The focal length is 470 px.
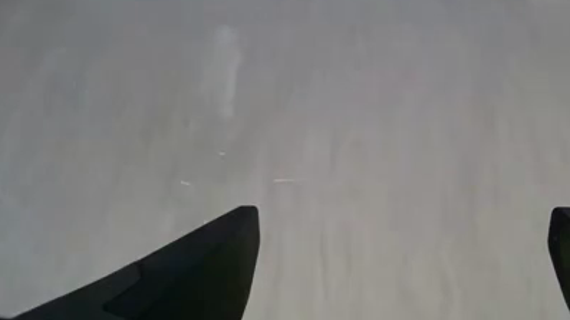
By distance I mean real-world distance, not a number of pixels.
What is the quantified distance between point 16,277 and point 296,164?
11.7cm

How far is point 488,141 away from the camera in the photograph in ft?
0.64

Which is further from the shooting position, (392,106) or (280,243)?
(392,106)

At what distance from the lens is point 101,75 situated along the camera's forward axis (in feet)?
0.85

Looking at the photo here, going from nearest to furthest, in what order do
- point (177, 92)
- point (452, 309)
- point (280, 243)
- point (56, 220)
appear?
point (452, 309)
point (280, 243)
point (56, 220)
point (177, 92)

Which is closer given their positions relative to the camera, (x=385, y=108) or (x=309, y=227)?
(x=309, y=227)

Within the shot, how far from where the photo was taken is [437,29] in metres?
0.24

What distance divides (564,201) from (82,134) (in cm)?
21.9

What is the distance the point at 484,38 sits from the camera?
0.769 feet

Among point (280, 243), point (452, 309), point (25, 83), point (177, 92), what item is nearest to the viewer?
point (452, 309)

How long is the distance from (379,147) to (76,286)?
132 mm

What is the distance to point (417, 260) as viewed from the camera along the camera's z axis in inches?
6.69

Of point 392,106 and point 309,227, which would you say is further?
point 392,106

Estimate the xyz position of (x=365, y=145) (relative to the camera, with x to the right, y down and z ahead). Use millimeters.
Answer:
(36, -6, 205)

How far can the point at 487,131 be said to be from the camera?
0.653 feet

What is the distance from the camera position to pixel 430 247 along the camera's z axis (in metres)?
0.17

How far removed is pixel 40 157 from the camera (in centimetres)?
23.1

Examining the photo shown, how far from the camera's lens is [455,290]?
0.528 feet

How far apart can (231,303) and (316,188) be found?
0.348 ft

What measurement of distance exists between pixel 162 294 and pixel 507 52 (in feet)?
0.71

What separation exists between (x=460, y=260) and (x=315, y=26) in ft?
0.50

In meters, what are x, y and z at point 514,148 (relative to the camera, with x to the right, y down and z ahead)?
(0.100, -0.005, 0.192)

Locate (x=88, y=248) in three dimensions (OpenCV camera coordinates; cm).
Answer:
(-7.7, 3.5, 19.7)
